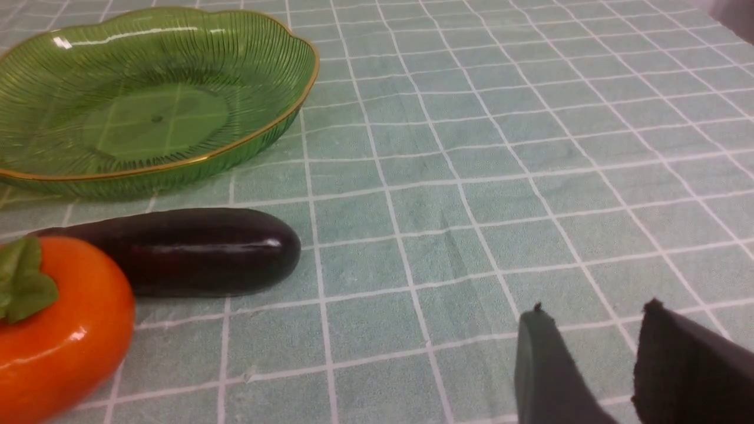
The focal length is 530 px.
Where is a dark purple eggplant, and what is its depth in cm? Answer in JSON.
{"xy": [194, 250], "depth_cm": 26.0}
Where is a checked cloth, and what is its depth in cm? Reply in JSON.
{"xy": [447, 177], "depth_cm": 36.0}
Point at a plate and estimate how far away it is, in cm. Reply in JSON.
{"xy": [177, 177], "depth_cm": 32.2}
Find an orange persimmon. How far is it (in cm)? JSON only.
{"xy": [64, 329], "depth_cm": 20.6}
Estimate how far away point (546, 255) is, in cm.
30.5
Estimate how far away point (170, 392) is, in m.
0.24
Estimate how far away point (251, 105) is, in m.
0.43
